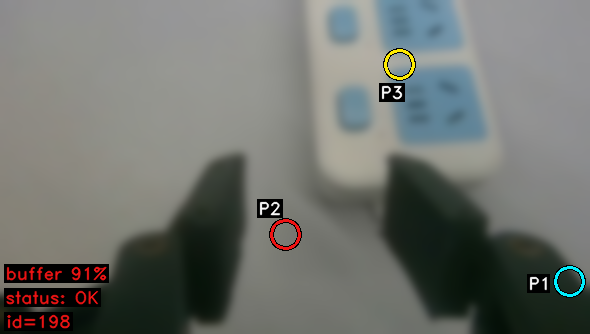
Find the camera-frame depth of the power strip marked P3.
Approximately 6.1 inches

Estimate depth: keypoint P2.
Approximately 6.3 inches

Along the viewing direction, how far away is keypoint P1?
Approximately 2.4 inches

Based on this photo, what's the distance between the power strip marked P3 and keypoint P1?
Approximately 4.4 inches

